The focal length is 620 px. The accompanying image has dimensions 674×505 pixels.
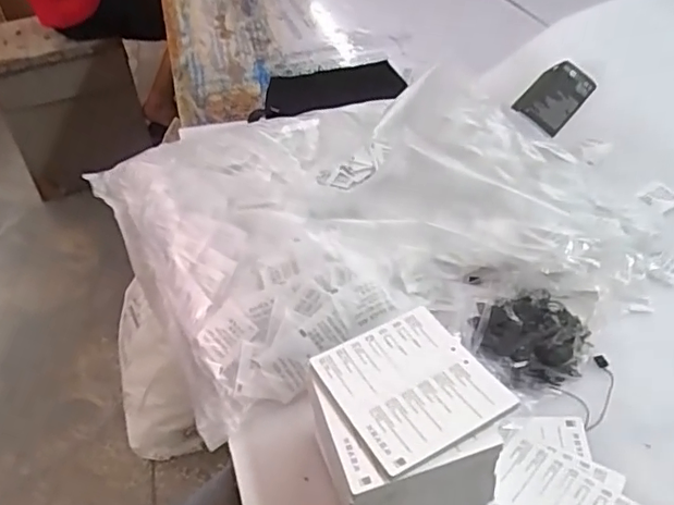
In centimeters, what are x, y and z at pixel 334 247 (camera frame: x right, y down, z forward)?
(-0.2, -0.4, 49.7)

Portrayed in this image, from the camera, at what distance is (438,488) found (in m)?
0.358

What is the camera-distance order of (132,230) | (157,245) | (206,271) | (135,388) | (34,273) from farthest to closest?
(34,273) > (135,388) > (132,230) > (157,245) > (206,271)

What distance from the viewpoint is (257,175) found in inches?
23.31

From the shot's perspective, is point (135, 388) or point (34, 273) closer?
point (135, 388)

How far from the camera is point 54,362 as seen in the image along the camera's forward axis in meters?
1.546

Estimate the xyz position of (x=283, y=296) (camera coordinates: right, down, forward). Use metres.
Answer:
(-0.041, 0.034, 0.482)

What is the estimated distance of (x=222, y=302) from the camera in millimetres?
491

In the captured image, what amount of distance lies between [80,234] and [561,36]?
5.296 feet

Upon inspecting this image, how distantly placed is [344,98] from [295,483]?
45.4cm

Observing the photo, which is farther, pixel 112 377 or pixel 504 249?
pixel 112 377

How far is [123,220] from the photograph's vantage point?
632 mm

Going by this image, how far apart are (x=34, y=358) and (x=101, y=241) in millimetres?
465

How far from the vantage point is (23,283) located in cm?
193.2

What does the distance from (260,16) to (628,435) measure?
97.5cm

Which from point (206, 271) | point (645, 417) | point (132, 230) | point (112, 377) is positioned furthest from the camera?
point (112, 377)

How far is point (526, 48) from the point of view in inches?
35.08

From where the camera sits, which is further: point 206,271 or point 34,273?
point 34,273

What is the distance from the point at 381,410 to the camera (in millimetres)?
374

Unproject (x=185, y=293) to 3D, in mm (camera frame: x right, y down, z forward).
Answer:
(-125, 34, 518)

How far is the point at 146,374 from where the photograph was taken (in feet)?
4.038

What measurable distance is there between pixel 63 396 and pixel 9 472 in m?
0.191

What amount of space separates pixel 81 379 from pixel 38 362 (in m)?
0.156
